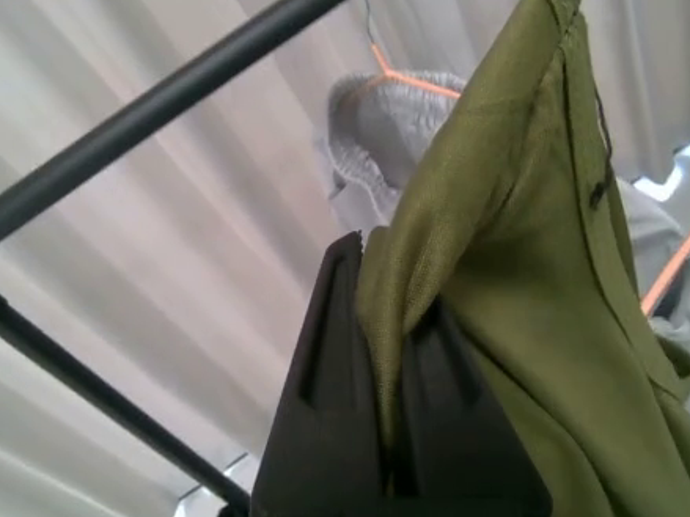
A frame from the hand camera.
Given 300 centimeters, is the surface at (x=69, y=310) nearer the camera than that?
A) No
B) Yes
B

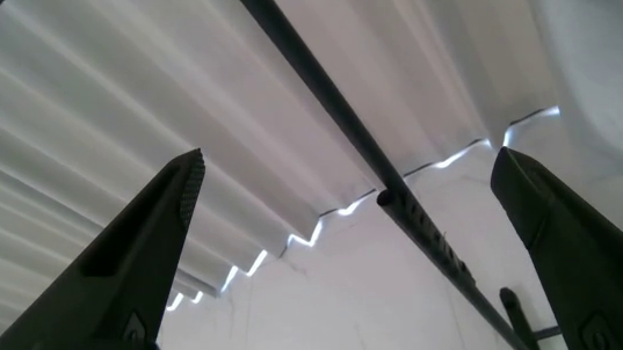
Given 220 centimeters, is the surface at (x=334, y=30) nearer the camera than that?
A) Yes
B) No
A

